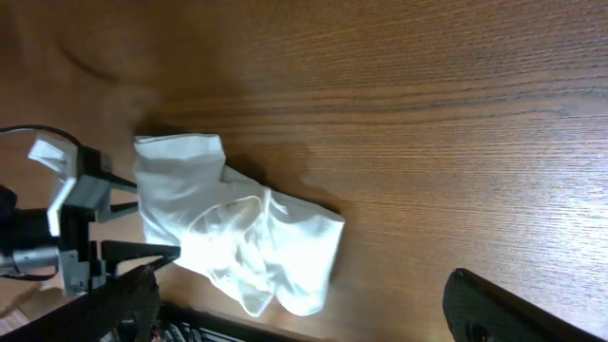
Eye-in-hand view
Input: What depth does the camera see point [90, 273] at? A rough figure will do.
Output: 27 cm
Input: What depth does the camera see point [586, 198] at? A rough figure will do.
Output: 20 cm
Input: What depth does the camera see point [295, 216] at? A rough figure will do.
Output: 29 cm
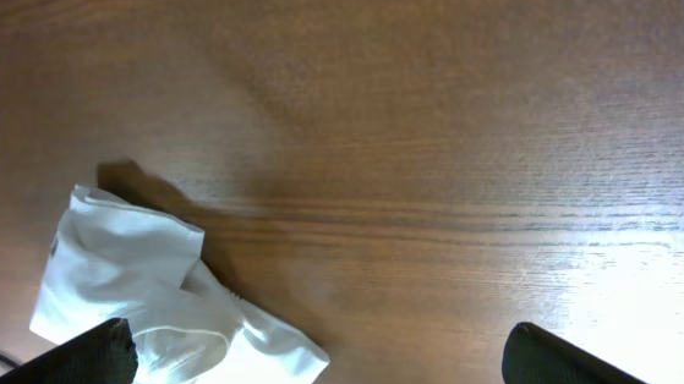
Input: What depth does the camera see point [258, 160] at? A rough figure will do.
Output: 26 cm
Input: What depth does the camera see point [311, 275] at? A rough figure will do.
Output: 29 cm
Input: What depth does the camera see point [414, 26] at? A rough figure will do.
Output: 21 cm
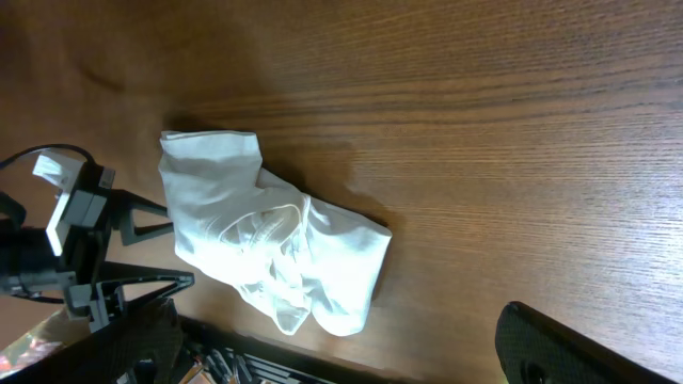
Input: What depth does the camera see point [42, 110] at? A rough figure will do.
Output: 45 cm
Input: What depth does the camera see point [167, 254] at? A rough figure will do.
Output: 50 cm
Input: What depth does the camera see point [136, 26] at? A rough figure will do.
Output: 30 cm
